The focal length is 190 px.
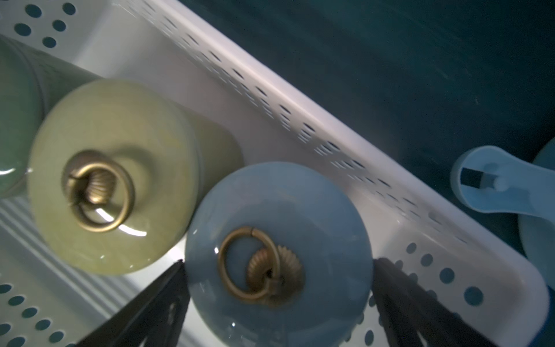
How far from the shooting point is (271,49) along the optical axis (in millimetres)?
160

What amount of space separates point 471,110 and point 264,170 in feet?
0.582

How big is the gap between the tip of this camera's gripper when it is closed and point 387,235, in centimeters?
11.0

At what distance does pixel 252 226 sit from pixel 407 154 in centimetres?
14.1

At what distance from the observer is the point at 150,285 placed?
0.243 feet

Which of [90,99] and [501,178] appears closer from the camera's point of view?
[90,99]

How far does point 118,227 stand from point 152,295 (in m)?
0.026

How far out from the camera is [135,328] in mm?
60

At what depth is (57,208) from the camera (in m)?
0.081

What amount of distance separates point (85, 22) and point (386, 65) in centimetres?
24.7

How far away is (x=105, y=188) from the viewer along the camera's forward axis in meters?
0.073

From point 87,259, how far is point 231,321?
0.213ft

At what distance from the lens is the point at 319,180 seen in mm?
78

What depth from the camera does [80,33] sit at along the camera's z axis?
0.160 meters

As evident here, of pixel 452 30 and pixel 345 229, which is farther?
pixel 452 30

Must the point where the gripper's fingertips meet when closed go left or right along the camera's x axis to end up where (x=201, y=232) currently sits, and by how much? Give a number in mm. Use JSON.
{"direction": "left", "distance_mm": 31}

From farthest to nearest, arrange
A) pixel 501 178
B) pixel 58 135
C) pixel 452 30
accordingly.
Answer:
pixel 452 30, pixel 501 178, pixel 58 135

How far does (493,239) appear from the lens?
0.251 ft

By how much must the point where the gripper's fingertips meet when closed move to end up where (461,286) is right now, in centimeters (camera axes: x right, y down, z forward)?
(9.8, 0.9, 0.9)

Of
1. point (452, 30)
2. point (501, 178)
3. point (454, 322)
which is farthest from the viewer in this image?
point (452, 30)

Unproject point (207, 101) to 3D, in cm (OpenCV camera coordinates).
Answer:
(-6.0, -5.2, 16.6)

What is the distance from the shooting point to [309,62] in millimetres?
158

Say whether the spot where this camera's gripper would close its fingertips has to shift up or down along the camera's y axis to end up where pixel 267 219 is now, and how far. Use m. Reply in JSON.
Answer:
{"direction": "up", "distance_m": 0.032}

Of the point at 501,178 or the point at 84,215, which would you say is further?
the point at 501,178

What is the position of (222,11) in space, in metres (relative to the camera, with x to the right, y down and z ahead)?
(-0.046, -0.120, 0.162)

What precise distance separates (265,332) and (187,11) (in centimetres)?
12.4

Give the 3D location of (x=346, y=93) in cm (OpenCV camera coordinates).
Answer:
(5.5, -5.4, 15.7)
